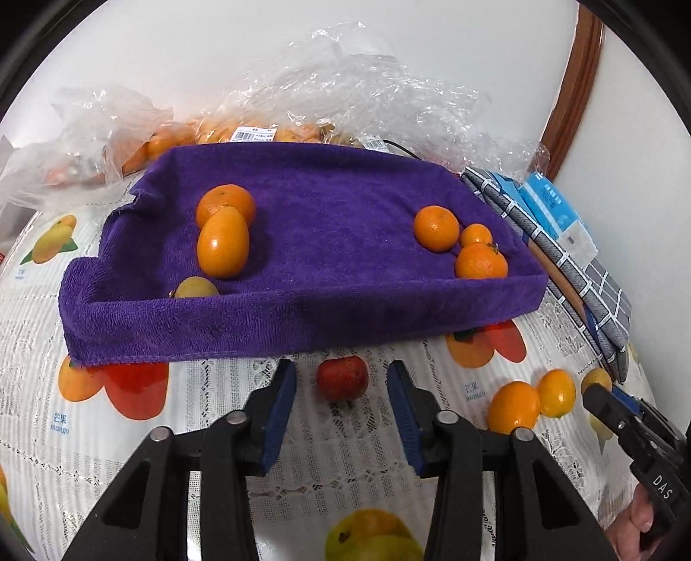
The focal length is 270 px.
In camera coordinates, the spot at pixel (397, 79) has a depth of 306 mm.
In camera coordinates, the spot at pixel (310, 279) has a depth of 165 mm.
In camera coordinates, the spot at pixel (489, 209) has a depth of 243 mm.
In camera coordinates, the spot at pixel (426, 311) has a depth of 142 mm.
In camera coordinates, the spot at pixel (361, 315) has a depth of 127 mm.
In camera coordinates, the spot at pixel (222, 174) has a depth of 219 mm.
